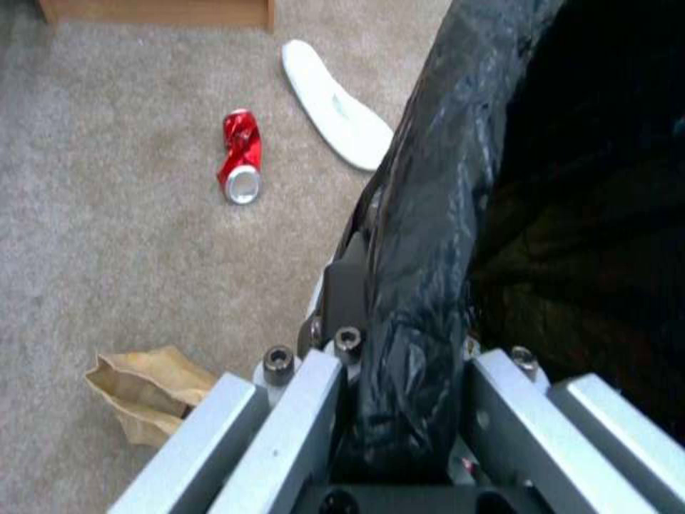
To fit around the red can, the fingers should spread 55 mm.
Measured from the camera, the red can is 538 mm away.
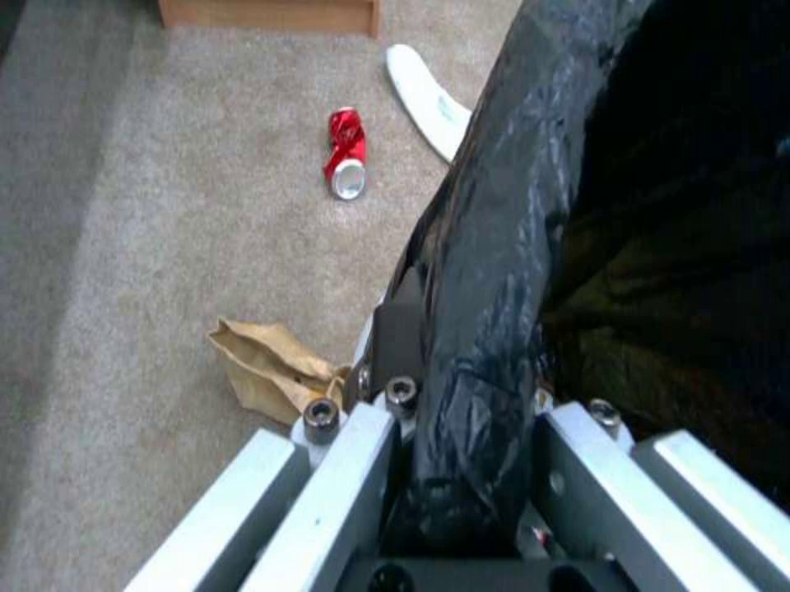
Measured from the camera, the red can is 617 mm away.
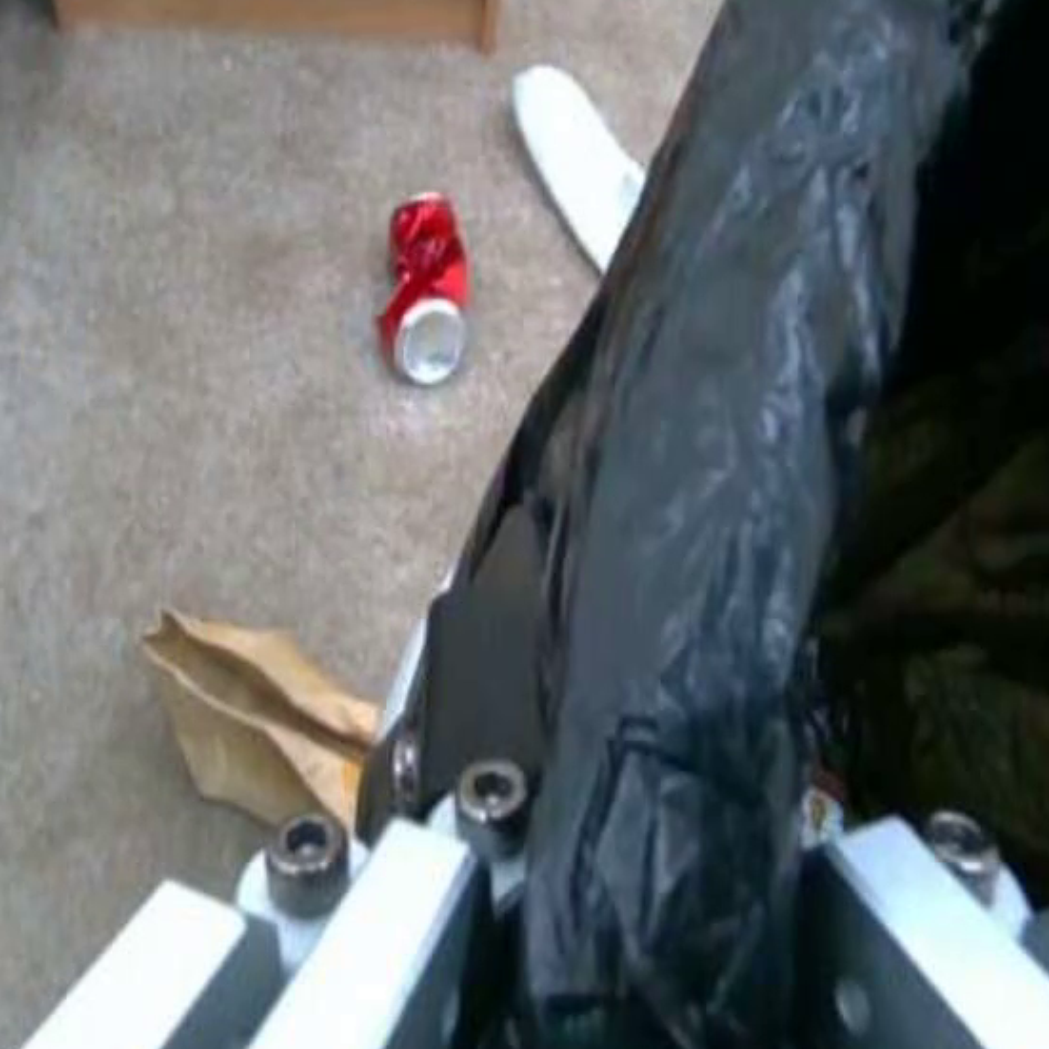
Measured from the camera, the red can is 681 mm away.
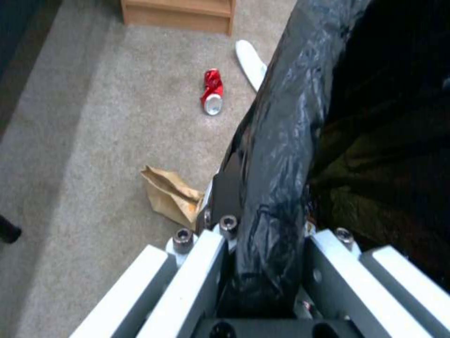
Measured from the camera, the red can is 686 mm away.
